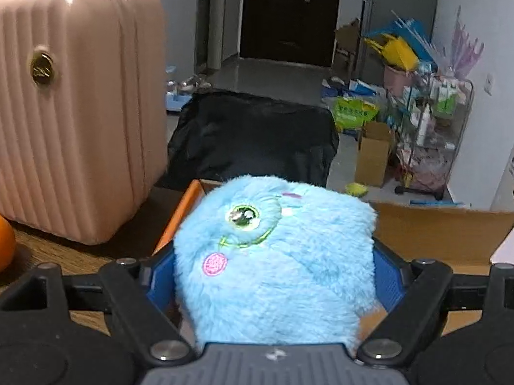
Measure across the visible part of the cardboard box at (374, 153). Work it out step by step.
Physical span ~ 17.3 cm
Opposite edges: (358, 151), (389, 155)
Span in the image = sqrt((389 - 358)**2 + (155 - 151)**2) = 31 px
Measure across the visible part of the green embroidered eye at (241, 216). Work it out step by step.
Physical span ~ 1.2 cm
Opposite edges: (228, 213), (259, 220)
Span in the image = sqrt((259 - 228)**2 + (220 - 213)**2) = 32 px
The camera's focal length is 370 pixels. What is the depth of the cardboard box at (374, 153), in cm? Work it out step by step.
Depth = focal length * physical span / span in the image = 370 * 17.3 / 31 = 206.5 cm
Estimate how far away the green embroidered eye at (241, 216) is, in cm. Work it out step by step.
Depth = focal length * physical span / span in the image = 370 * 1.2 / 32 = 13.9 cm
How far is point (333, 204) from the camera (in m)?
0.142
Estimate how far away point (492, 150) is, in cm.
138.5
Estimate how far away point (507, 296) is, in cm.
8.1
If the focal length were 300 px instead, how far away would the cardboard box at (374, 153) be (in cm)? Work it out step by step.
Depth = focal length * physical span / span in the image = 300 * 17.3 / 31 = 167.4 cm
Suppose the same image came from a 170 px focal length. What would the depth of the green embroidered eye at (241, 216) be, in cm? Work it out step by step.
Depth = focal length * physical span / span in the image = 170 * 1.2 / 32 = 6.4 cm
